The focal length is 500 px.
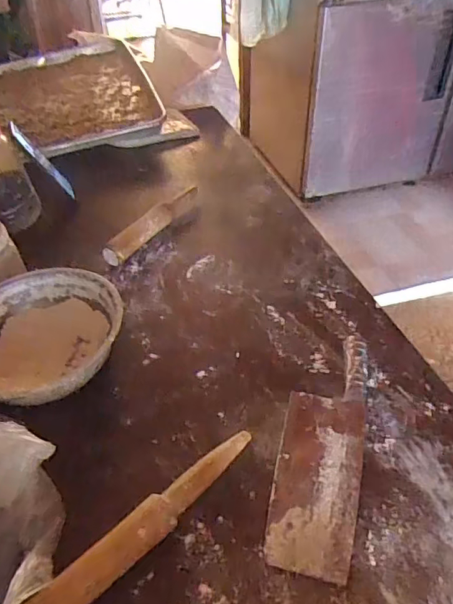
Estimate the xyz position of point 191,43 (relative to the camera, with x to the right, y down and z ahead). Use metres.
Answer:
(-0.098, -0.728, 1.405)

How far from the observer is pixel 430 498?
0.52 metres

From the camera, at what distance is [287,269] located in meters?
0.81

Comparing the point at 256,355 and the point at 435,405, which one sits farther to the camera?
the point at 256,355

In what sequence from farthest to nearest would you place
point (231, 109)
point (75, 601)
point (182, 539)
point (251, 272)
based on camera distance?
point (231, 109)
point (251, 272)
point (182, 539)
point (75, 601)

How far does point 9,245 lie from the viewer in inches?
30.17

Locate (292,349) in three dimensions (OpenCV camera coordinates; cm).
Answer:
(9.1, 6.5, 68.4)

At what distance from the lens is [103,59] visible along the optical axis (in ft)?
4.68

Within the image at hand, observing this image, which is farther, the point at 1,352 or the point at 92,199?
the point at 92,199

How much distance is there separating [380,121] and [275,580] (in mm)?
2053

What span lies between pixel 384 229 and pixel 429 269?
0.26 m

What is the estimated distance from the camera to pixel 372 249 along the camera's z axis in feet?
6.87

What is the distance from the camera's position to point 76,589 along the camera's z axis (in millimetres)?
426

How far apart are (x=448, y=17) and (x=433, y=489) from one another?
1941mm

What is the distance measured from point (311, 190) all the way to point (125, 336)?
68.81 inches

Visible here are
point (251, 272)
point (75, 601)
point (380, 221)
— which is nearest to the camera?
point (75, 601)

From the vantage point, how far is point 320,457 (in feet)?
1.81

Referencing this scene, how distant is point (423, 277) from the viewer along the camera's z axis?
203.3 cm

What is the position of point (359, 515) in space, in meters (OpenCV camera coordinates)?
(0.136, 0.218, 0.507)

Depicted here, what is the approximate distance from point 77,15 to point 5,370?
2.11 meters

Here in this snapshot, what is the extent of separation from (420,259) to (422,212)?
31.3 cm

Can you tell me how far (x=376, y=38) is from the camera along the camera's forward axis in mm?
1818

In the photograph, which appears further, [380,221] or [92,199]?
[380,221]
